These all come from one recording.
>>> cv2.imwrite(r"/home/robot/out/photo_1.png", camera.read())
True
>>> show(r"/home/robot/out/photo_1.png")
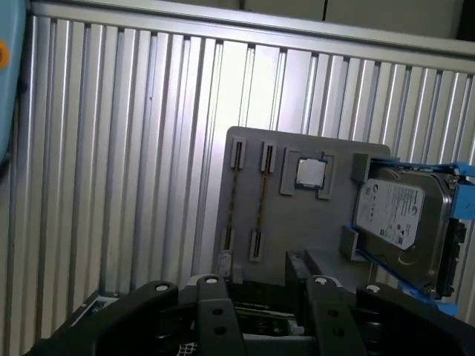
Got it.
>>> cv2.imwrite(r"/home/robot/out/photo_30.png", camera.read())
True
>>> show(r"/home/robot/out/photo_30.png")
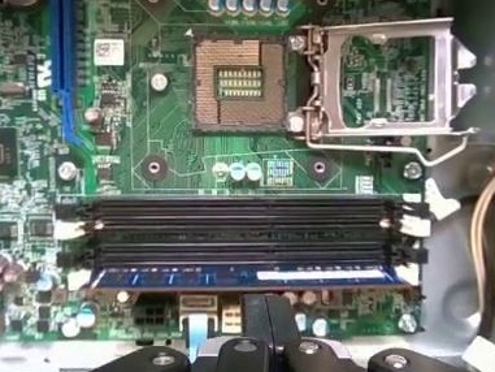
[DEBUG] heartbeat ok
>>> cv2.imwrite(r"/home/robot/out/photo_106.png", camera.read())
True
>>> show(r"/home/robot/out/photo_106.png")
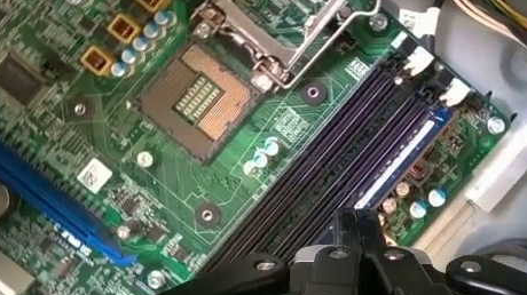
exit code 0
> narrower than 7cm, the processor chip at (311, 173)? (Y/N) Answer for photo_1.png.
Y
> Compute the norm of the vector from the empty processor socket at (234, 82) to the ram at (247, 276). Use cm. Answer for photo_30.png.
8.5cm
